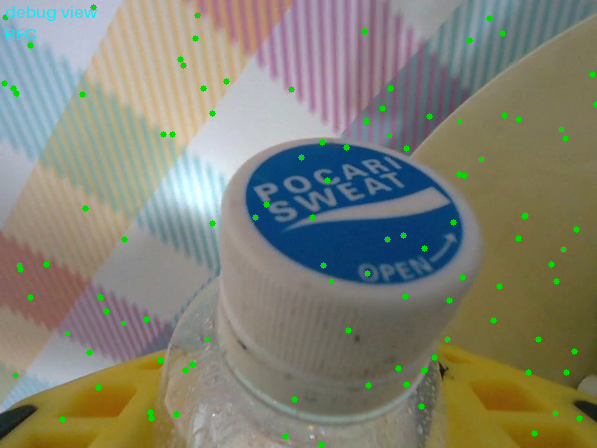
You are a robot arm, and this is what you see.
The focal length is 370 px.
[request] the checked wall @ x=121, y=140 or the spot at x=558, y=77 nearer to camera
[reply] the spot at x=558, y=77
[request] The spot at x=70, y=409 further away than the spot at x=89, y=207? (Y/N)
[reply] N
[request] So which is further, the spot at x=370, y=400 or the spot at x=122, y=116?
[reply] the spot at x=122, y=116
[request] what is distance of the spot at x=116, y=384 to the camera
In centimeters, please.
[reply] around 7.1 cm
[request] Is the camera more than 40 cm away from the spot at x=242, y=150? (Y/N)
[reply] N
